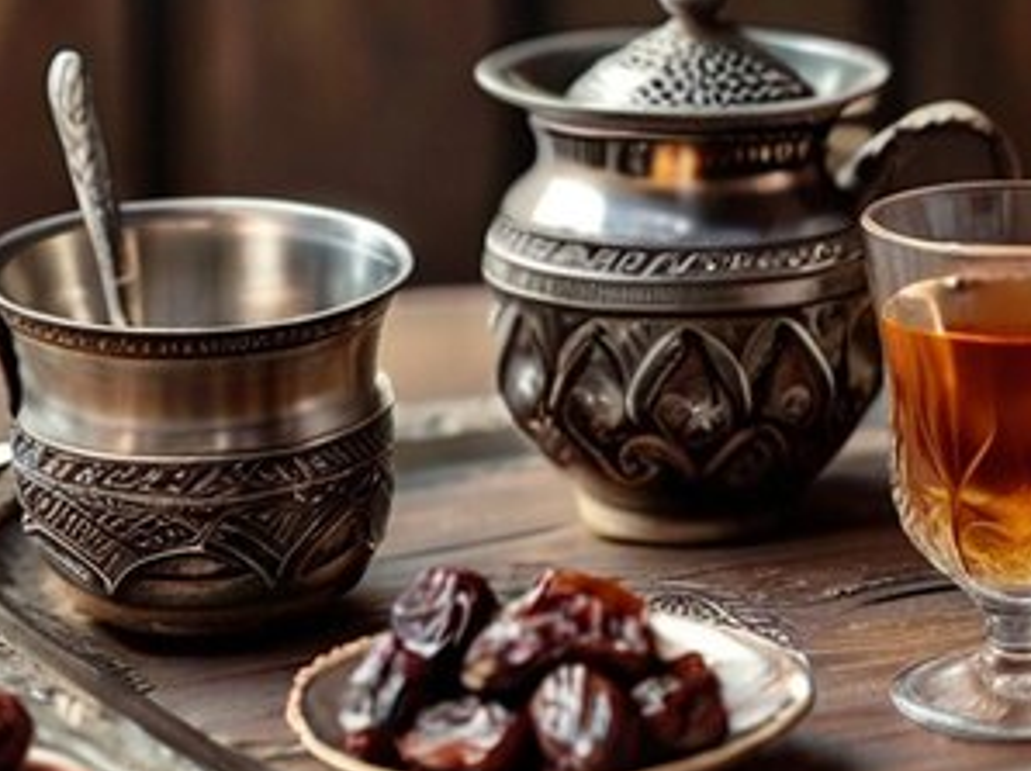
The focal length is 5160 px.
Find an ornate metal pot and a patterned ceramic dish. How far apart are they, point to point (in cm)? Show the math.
Ornate metal pot: at (697, 254), depth: about 117.7 cm
Patterned ceramic dish: at (724, 648), depth: about 106.5 cm
Difference in the image plane: about 8.7 cm
Depth difference = 117.7 - 106.5 = 11.2 cm
Total distance = sqrt(difference in the image plane^2 + depth difference^2) = sqrt(8.7^2 + 11.2^2) = 14.2 cm
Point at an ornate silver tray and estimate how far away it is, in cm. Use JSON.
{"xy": [825, 603], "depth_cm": 116.2}
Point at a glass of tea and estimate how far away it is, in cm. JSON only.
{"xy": [1022, 430], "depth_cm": 107.1}
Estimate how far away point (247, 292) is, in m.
1.187
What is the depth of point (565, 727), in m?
1.005
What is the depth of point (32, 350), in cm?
111.7
